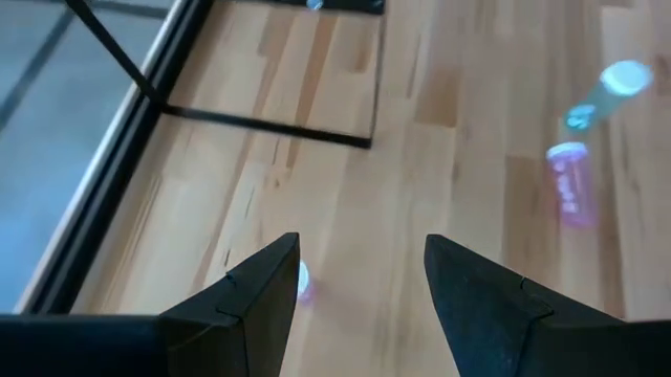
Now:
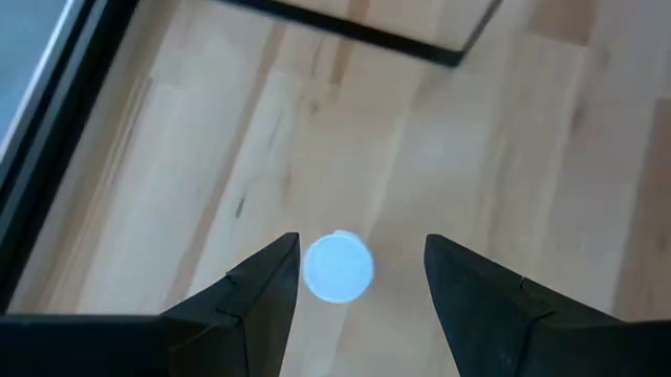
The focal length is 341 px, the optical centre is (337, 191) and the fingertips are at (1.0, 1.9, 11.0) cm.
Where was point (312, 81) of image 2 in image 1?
[274, 166]
